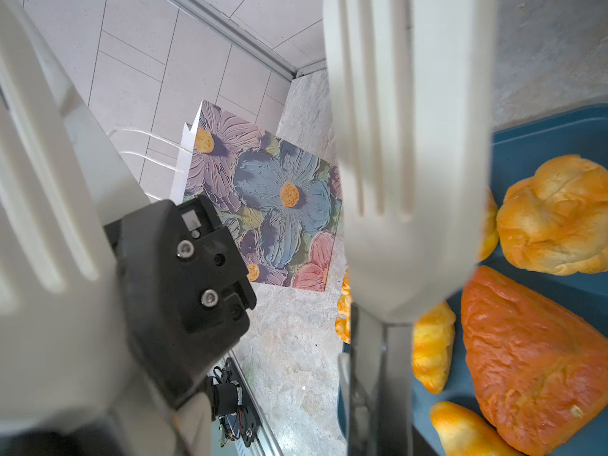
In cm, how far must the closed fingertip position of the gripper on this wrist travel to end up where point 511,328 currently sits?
23.2

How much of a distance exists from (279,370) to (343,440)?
18.0 cm

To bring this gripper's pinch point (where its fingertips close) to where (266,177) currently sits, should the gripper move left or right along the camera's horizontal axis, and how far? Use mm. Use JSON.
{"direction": "left", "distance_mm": 47}

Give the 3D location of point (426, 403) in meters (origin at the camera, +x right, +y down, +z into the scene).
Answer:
(0.140, 0.190, 0.300)

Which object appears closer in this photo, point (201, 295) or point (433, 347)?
point (201, 295)

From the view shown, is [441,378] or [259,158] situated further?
[259,158]

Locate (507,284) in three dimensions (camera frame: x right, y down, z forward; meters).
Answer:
(0.187, 0.050, 0.257)

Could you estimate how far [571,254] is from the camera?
0.21m

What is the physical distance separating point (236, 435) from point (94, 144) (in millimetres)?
670

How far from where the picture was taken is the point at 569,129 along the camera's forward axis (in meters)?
0.27

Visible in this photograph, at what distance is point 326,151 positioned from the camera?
21.58 inches

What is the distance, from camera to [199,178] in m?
0.32

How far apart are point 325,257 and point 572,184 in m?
0.30

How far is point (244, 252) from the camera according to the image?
14.36 inches

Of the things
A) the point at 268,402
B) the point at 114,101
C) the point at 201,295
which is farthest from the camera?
the point at 114,101

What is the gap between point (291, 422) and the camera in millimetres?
455

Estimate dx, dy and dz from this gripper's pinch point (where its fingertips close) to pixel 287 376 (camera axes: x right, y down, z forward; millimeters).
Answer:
(-24, 219, 401)

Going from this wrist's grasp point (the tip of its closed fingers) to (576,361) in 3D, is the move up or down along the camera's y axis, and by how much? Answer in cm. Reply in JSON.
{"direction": "down", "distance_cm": 3.7}

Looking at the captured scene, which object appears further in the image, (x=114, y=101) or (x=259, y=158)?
(x=114, y=101)

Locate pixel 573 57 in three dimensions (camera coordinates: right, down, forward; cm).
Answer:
(25.7, -15.3, 29.1)

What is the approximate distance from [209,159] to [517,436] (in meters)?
0.40

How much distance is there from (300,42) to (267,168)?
0.41 meters

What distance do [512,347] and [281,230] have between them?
286 millimetres

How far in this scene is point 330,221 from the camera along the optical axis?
46.7 cm

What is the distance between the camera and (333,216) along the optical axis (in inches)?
18.55

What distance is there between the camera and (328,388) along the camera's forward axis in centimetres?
41.1

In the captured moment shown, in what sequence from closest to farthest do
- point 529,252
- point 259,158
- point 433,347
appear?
point 529,252, point 433,347, point 259,158
